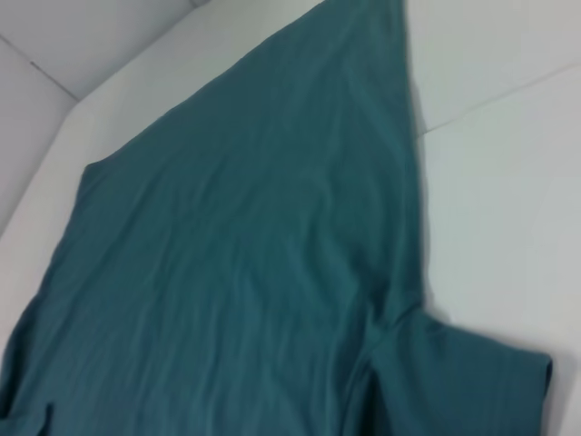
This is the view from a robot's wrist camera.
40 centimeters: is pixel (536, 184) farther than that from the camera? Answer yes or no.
no
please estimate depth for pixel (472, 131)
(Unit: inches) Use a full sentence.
From where the picture was taken, pixel (472, 131) is about 13.9 inches away.
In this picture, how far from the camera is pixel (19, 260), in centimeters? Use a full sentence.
The z-distance from the camera to pixel (19, 260) is 81.6 centimeters.
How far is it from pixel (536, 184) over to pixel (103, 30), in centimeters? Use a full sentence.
Measured point to point, pixel (536, 184) and pixel (103, 30) are 92.9 centimeters apart.
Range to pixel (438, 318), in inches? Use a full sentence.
The camera is separated from pixel (438, 318) by 11.4 inches.
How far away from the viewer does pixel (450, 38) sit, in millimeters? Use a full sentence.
Seen from the camera, pixel (450, 38) lies at a depth of 428 millimeters.
